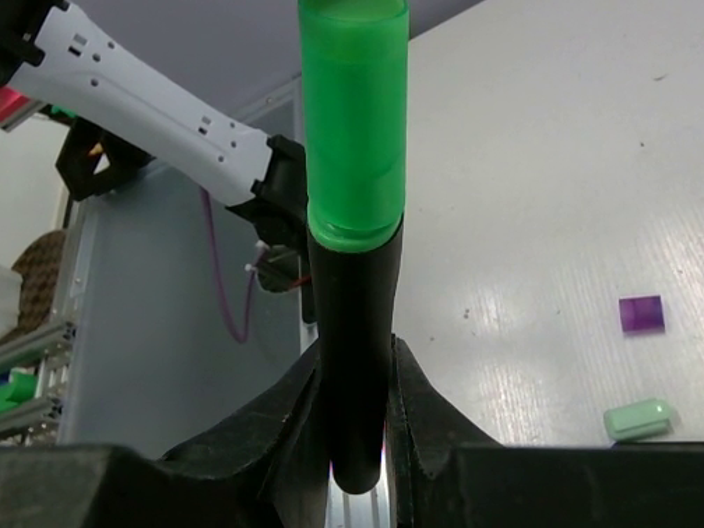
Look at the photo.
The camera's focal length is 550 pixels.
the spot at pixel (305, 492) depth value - 8 centimeters
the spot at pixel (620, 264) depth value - 45 centimeters
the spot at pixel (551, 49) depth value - 58 centimeters
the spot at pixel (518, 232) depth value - 51 centimeters
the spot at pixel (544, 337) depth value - 46 centimeters
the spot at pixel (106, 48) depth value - 42 centimeters
